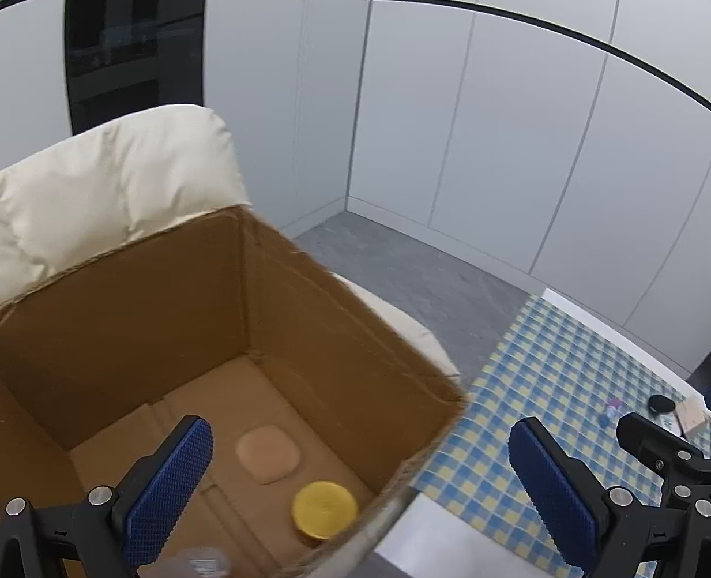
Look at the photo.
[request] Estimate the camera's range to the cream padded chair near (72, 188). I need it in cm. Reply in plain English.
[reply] Relative to the camera, the cream padded chair near (72, 188) sits at a depth of 33.0 centimeters.
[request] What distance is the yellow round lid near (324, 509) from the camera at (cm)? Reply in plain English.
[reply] From the lens, the yellow round lid near (324, 509) is about 25.7 centimeters away.
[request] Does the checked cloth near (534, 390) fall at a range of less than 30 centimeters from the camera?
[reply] nope
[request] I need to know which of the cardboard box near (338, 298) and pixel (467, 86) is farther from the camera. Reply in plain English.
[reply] Between the cardboard box near (338, 298) and pixel (467, 86), the more distant from the lens is pixel (467, 86).
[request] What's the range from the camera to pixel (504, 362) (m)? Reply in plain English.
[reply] From the viewpoint of this photo, pixel (504, 362) is 0.444 meters away.
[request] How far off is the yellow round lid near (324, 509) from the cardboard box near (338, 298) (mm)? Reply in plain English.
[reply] The straight-line distance between the cardboard box near (338, 298) and the yellow round lid near (324, 509) is 179 millimeters.
